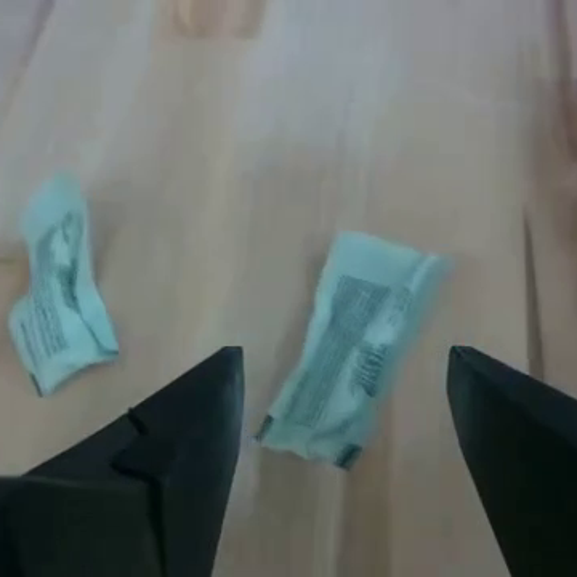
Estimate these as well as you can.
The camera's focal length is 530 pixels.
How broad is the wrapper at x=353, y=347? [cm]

It measures about 2.4 centimetres.

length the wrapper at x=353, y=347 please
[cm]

It's about 5.9 centimetres long.

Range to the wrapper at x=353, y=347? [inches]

5.1 inches.

